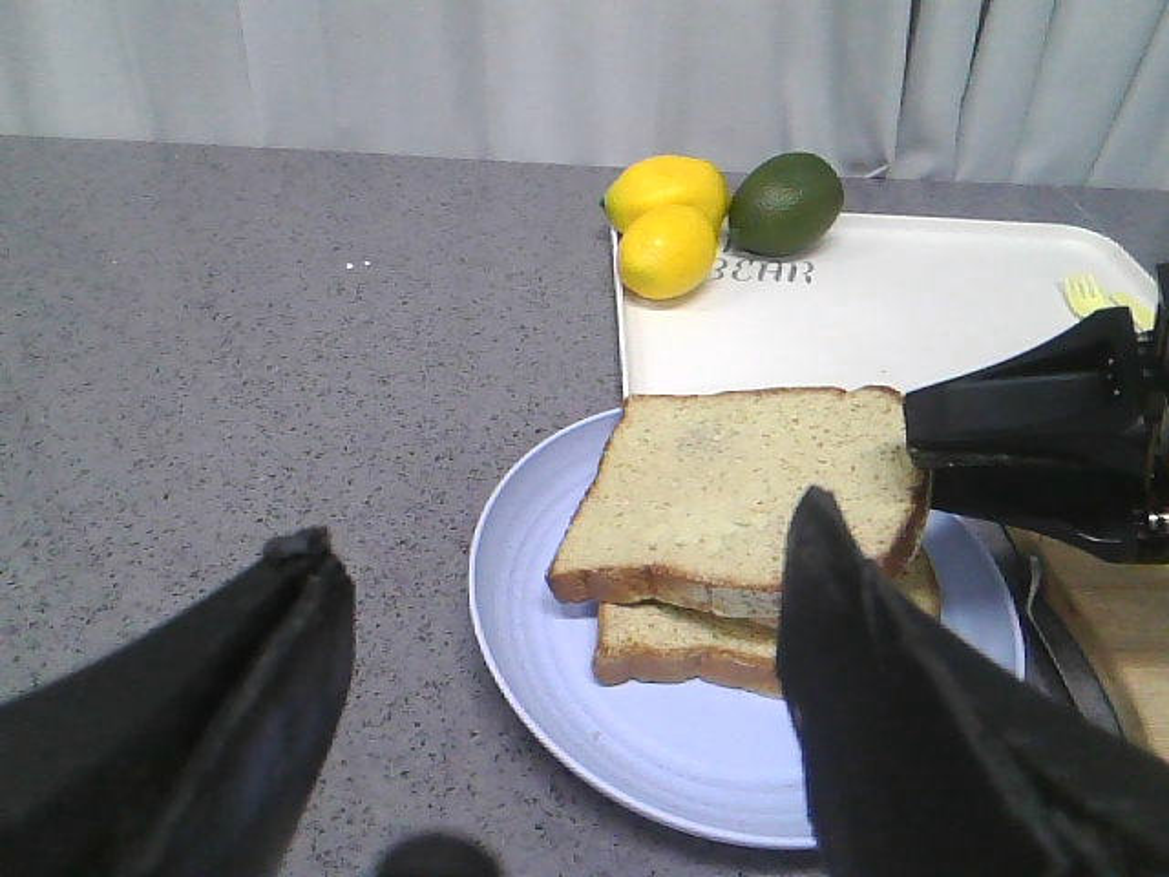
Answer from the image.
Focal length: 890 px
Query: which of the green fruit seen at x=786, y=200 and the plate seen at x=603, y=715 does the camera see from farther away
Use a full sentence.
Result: Of the green fruit seen at x=786, y=200 and the plate seen at x=603, y=715, the one with the larger depth is the green fruit.
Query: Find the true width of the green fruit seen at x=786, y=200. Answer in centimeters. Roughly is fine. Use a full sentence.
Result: The green fruit seen at x=786, y=200 is roughly 8 centimeters across.
